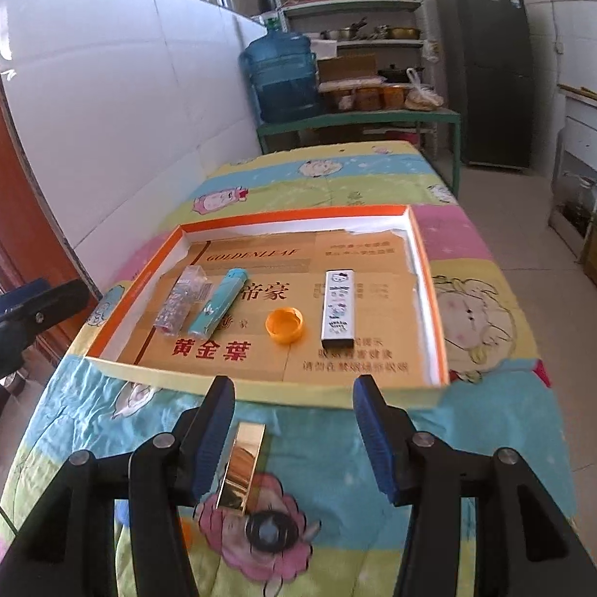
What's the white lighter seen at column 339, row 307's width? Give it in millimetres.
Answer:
26 mm
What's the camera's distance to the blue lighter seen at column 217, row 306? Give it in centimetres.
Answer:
26.7 cm
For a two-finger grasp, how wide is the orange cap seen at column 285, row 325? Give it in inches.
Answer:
1.3 in
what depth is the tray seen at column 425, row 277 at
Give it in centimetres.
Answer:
23.1 cm
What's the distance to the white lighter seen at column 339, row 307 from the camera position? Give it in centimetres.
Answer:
23.9 cm
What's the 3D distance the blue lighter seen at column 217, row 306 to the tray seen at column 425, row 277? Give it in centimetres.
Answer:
18.5 cm
